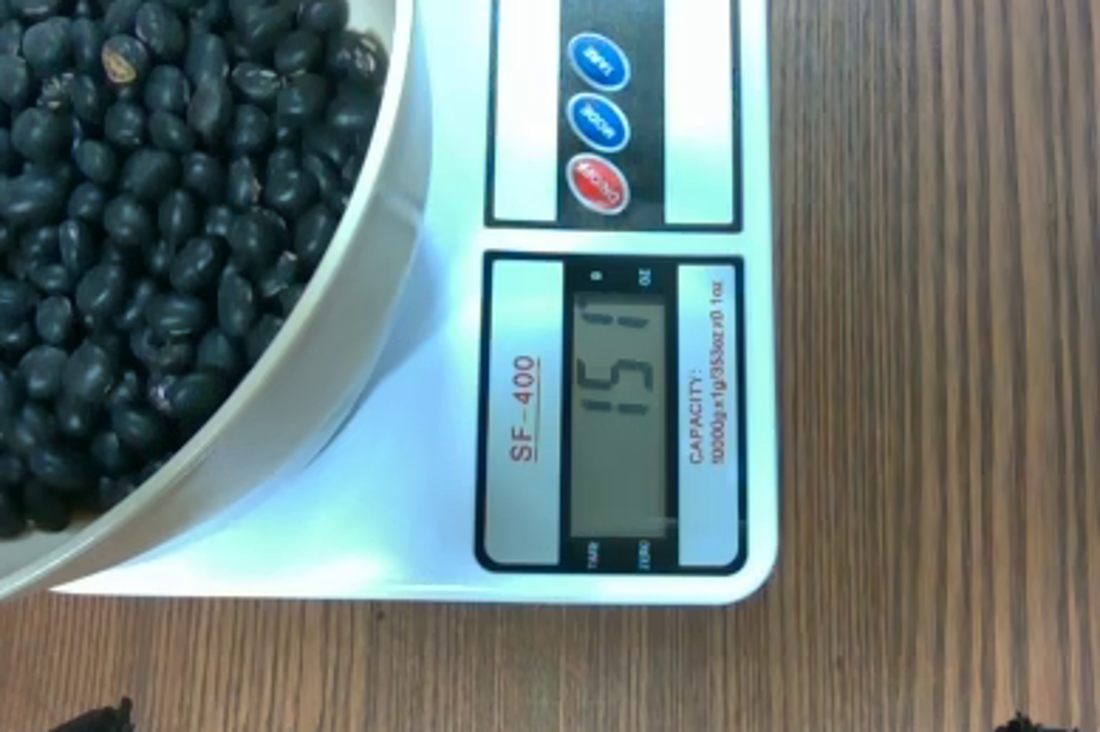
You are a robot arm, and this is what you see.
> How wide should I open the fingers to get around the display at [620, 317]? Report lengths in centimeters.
About 2.0 centimeters
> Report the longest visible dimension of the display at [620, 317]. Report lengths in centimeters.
About 5.1 centimeters
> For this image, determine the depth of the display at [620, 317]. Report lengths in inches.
About 7.7 inches
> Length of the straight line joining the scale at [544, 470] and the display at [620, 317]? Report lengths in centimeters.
About 3.6 centimeters
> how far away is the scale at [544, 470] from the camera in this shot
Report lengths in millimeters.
About 191 millimeters
